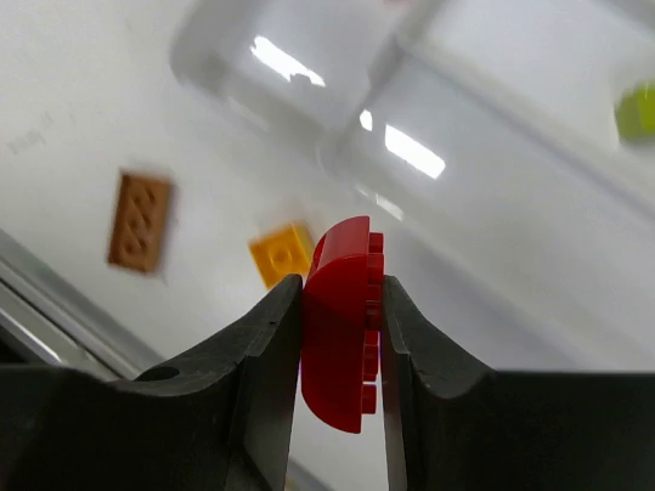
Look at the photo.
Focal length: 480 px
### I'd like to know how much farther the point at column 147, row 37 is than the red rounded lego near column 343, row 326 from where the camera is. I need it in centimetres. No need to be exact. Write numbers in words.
seventeen centimetres

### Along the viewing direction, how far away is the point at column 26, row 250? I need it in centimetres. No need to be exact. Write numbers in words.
thirty-five centimetres

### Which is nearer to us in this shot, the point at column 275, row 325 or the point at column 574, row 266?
the point at column 275, row 325

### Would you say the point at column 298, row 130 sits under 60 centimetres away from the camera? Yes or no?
yes

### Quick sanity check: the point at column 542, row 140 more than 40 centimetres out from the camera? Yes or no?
no

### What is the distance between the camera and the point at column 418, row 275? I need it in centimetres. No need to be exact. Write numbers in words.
twenty-eight centimetres

